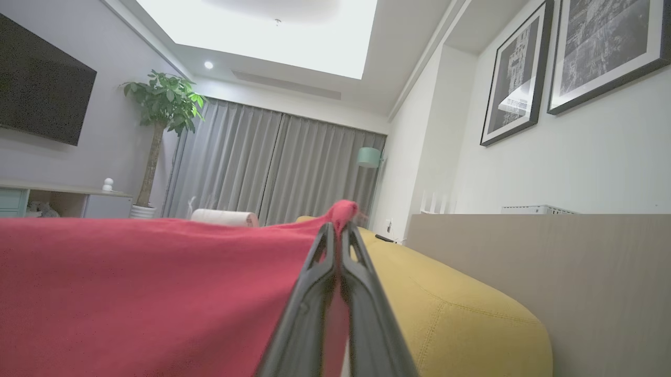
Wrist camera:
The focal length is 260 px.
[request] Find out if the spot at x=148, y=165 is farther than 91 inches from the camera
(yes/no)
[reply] Yes
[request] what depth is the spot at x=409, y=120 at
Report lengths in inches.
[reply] Roughly 96.6 inches
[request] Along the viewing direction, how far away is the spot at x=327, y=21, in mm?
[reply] Roughly 2161 millimeters
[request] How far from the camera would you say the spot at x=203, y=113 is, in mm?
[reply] Roughly 3715 millimeters
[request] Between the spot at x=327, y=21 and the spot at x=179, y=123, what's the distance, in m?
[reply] Roughly 2.038 meters
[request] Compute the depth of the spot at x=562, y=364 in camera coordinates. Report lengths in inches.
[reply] Roughly 19.3 inches
